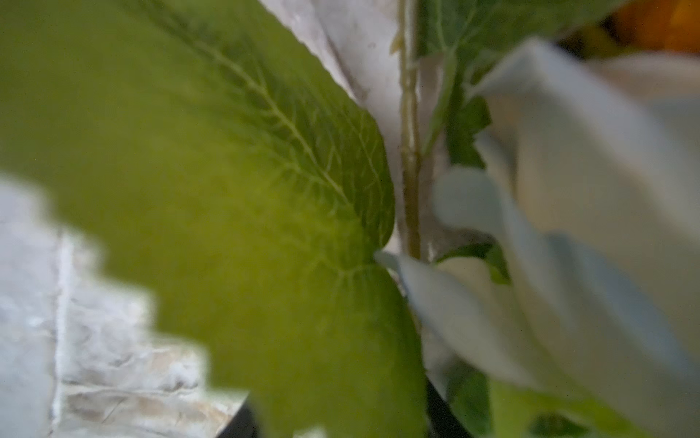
Between the spot at pixel (93, 373) and the spot at pixel (406, 355), what's the distance (centimeters)? Answer: 12.6 cm
Between the spot at pixel (401, 69) and the spot at pixel (112, 308), what's the distance (centimeters)? Answer: 12.8 cm
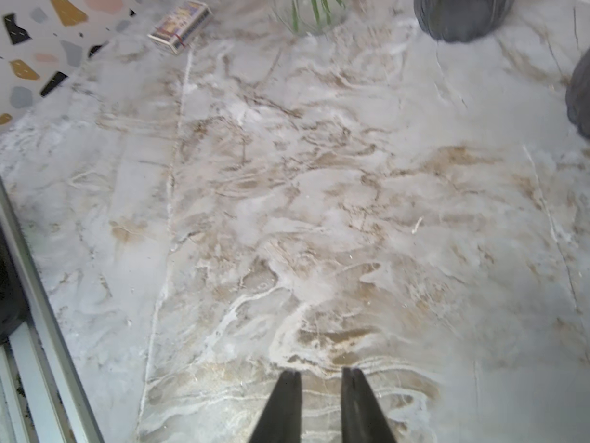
Between the spot at pixel (291, 395) and the small printed box at (178, 26), what's the distance (centimeters)? Answer: 55.9 cm
Between the spot at pixel (283, 47) and the spot at pixel (75, 321), what's the distance (centimeters)? Answer: 38.7 cm
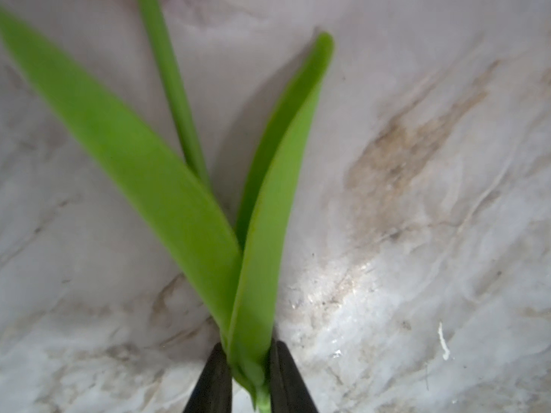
Between the spot at pixel (320, 79) and the spot at pixel (439, 198), what's the distance (centimeters)? Answer: 5.6 cm
Between the spot at pixel (193, 402) and the spot at pixel (23, 119), what's the distance (centimeters)? Answer: 8.5 cm
